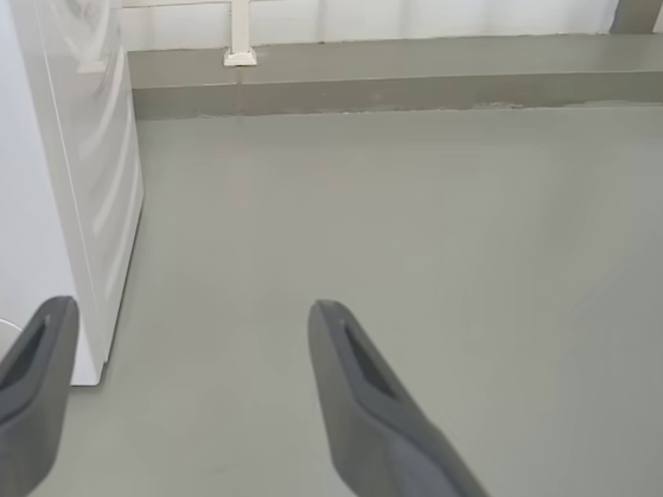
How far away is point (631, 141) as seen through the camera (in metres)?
1.126

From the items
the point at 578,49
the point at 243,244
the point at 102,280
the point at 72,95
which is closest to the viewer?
the point at 72,95

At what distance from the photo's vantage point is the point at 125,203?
70.3 cm

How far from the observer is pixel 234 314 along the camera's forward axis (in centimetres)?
70.6

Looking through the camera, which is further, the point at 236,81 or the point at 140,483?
the point at 236,81

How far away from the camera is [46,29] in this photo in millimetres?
404

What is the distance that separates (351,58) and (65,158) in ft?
2.910

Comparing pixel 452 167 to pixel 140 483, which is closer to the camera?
pixel 140 483

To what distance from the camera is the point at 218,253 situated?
804mm

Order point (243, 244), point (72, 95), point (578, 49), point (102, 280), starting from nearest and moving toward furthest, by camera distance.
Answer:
point (72, 95)
point (102, 280)
point (243, 244)
point (578, 49)

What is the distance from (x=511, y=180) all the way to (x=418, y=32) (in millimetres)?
477

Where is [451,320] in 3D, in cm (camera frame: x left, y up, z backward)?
(-13.2, -8.3, -73.5)

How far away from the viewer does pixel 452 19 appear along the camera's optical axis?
1307 mm

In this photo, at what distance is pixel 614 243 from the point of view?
2.892 ft

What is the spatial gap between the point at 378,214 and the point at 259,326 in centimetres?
29.8

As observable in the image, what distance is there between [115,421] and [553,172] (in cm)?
78.9

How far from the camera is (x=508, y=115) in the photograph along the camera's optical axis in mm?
1205

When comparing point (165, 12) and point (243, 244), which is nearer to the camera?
point (243, 244)

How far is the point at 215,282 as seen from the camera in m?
0.750

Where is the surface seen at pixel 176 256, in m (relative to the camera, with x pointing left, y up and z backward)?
(0.211, -0.013, -0.784)

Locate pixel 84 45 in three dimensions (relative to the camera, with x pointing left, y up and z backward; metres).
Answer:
(0.227, 0.192, -0.502)

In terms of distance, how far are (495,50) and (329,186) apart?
0.563m

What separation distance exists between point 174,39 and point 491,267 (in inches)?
30.08
